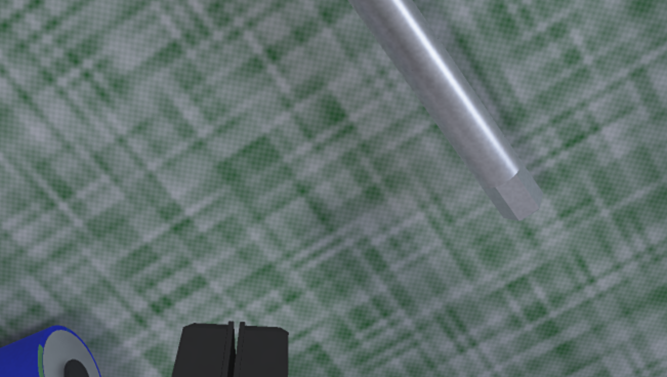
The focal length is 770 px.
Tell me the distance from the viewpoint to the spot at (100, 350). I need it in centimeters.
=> 18.1 centimeters
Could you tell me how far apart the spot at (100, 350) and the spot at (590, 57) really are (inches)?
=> 5.0 inches
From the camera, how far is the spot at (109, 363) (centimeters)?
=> 18.3 centimeters
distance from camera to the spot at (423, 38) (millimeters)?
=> 139 millimeters
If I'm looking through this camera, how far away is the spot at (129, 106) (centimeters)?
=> 15.6 centimeters
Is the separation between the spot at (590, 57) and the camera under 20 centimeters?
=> Yes
